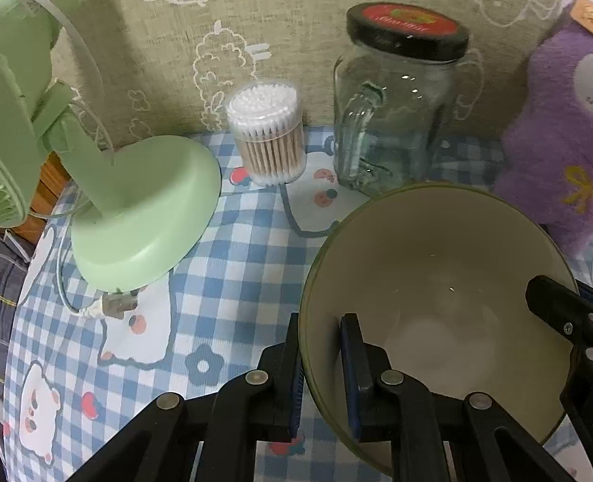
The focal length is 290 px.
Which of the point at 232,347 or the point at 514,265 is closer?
the point at 514,265

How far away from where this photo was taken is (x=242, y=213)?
0.757ft

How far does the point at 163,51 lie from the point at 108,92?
92mm

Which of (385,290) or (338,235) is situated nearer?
(338,235)

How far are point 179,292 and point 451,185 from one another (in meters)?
0.192

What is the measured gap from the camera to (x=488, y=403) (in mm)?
56

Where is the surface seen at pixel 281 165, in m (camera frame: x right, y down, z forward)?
(-0.012, -0.060, 0.227)

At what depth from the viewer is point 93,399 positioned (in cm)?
16.5

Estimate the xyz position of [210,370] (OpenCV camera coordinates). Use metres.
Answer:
(-0.059, 0.086, 0.174)

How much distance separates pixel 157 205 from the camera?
0.222m

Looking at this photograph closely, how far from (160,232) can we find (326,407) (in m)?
0.184

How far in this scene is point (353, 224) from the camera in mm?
118

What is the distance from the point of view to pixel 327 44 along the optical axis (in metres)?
0.195

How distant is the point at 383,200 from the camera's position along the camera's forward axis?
0.396ft

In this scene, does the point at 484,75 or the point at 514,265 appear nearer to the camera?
the point at 514,265

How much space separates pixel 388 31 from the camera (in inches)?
4.27

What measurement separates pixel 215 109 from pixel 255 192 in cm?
10.8

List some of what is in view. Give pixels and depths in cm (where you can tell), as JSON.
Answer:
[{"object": "checked tablecloth", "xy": [233, 257], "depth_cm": 21.3}, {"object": "glass jar", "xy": [393, 124]}, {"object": "bowl", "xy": [436, 285], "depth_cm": 13.8}, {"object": "green desk fan", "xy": [143, 218], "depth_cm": 21.7}]
